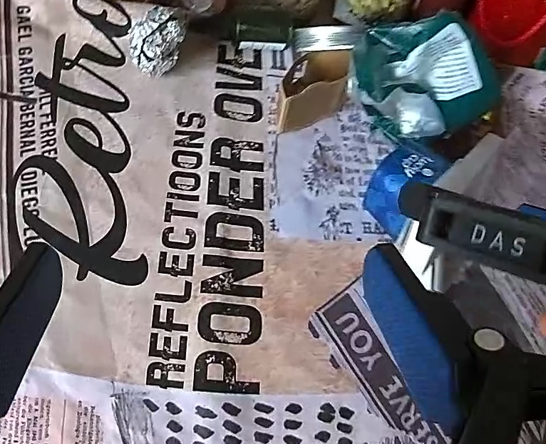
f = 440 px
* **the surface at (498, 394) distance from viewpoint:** 68 millimetres
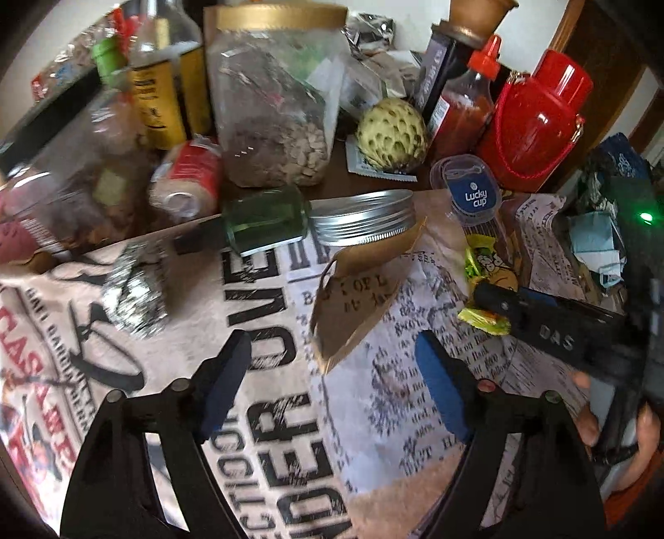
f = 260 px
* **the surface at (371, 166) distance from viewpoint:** 235 millimetres
